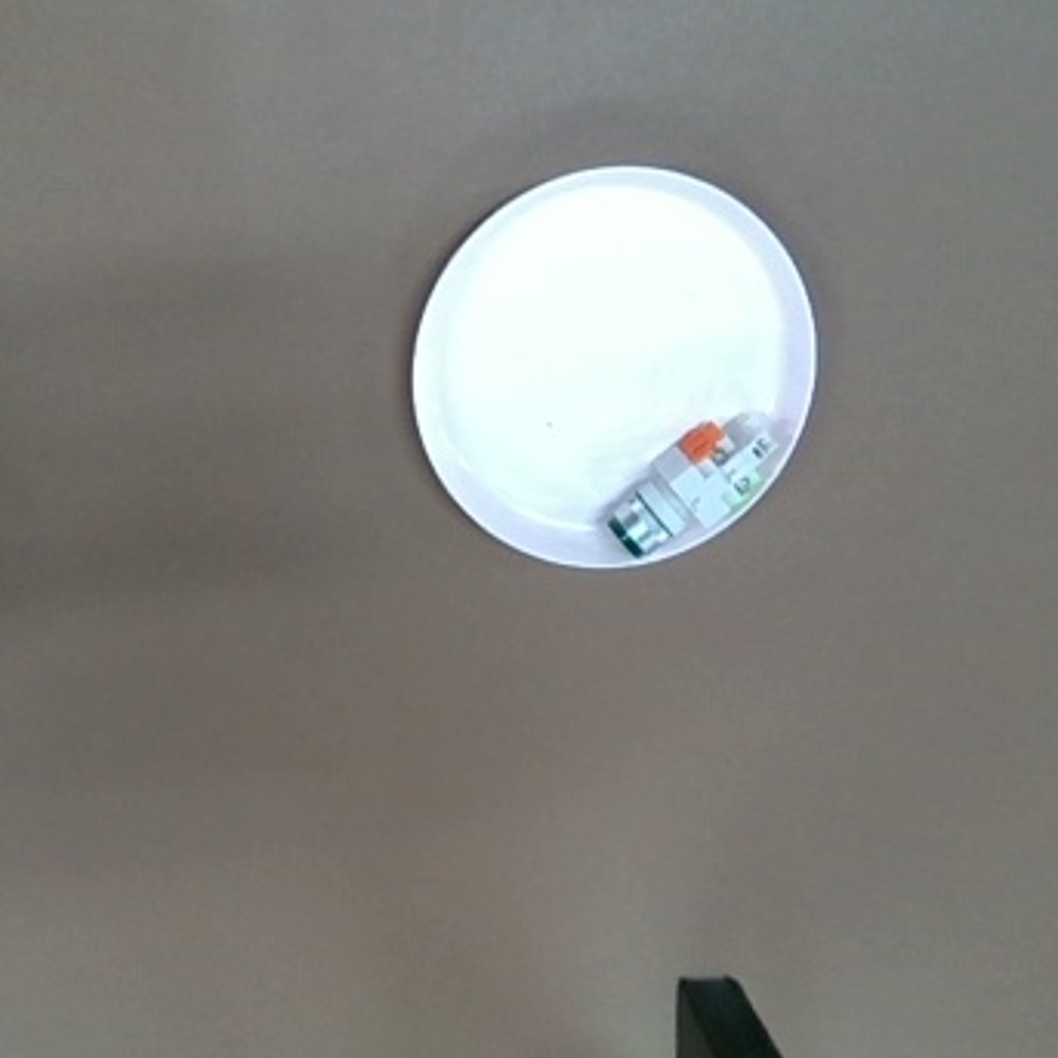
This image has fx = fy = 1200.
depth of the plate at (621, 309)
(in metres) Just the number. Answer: 0.55
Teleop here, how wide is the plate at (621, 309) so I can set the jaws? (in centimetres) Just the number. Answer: 18
